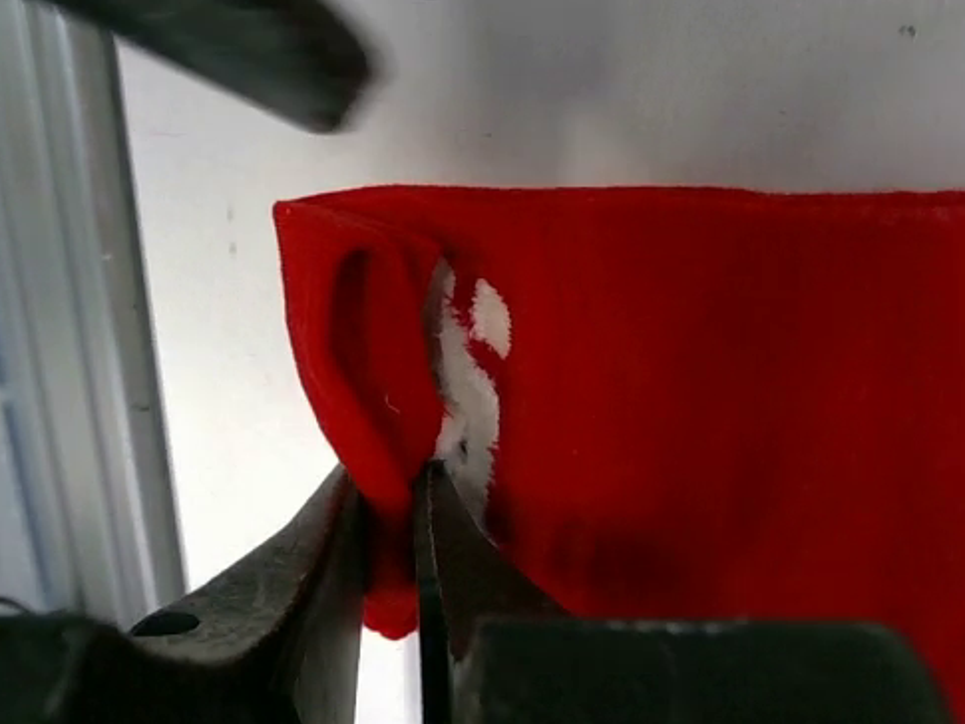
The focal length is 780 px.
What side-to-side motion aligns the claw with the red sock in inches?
1.8 inches right
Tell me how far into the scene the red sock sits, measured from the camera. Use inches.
4.3 inches
